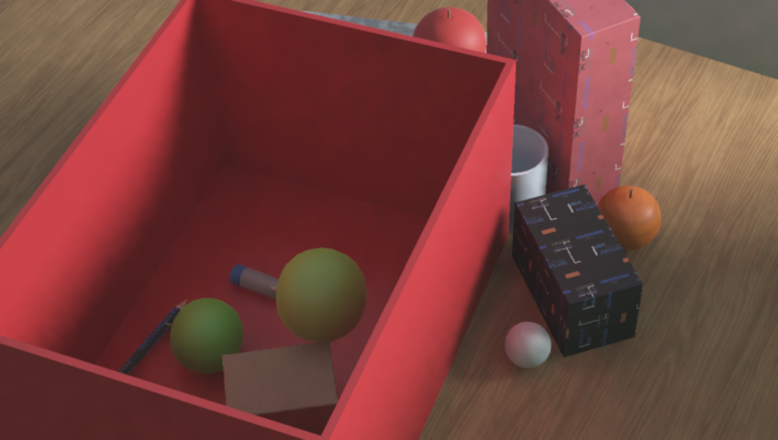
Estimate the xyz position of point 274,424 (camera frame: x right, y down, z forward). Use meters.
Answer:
(-0.075, 0.135, 0.928)

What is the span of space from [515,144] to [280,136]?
222 mm

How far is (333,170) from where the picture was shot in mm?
1340

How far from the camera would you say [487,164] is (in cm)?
116.0

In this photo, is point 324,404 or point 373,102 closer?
point 324,404

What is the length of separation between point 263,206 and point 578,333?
1.110ft

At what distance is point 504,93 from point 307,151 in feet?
0.83

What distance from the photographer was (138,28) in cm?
154.9

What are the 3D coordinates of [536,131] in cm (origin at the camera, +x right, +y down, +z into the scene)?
(13.6, -8.2, 130.5)

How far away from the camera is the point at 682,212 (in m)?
1.34

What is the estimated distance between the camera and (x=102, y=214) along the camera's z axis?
117.9 cm

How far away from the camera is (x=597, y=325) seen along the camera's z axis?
1209 millimetres

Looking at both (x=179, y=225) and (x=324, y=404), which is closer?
(x=324, y=404)

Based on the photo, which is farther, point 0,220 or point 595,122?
point 0,220

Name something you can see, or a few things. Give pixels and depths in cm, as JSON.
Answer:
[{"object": "ball", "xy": [527, 345], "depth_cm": 119.5}, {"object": "box", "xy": [575, 270], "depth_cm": 119.7}]

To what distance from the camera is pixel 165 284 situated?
4.250 feet

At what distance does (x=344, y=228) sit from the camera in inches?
52.53

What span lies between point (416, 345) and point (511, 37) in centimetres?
35.6
